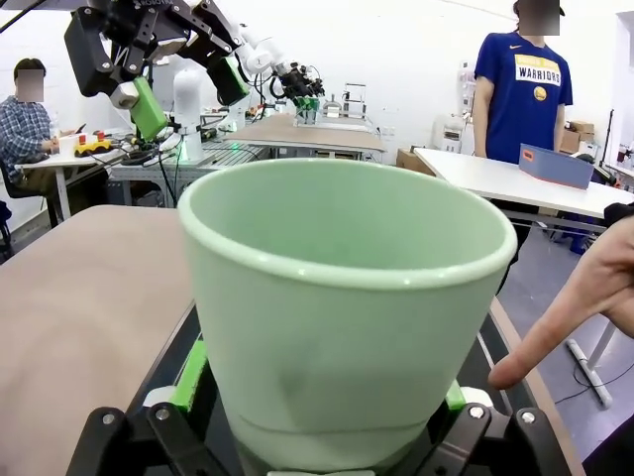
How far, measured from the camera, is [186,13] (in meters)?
0.227

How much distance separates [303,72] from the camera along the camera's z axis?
4.807ft

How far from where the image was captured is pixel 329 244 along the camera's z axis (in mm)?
130

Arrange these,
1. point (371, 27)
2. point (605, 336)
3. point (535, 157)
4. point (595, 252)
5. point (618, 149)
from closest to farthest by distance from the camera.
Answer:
point (595, 252), point (535, 157), point (605, 336), point (618, 149), point (371, 27)

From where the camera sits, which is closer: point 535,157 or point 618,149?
point 535,157

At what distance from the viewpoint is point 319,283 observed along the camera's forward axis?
5.3cm

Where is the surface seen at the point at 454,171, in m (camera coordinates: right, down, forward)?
(0.394, -0.218, 0.969)

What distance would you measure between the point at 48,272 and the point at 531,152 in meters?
1.335

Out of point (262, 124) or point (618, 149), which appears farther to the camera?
point (618, 149)

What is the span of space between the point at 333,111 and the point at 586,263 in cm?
312.0

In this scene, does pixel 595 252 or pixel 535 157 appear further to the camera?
pixel 535 157

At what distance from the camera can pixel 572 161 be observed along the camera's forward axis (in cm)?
100.2

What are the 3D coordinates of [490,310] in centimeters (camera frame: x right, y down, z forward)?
(16.2, 6.0, 30.5)

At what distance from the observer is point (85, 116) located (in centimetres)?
277.7

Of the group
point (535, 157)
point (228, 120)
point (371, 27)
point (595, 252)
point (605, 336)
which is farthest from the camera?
point (371, 27)

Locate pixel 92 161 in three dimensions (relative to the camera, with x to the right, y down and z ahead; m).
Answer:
(-0.982, -0.371, 1.308)

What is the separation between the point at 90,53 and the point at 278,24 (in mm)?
4410

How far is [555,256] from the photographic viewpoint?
2678mm

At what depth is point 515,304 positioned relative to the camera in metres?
1.954

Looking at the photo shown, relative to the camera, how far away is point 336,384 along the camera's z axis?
0.064 m

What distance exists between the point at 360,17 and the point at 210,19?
442.8 cm

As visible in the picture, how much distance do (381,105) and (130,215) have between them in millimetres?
4267

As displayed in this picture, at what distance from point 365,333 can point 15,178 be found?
244.4cm
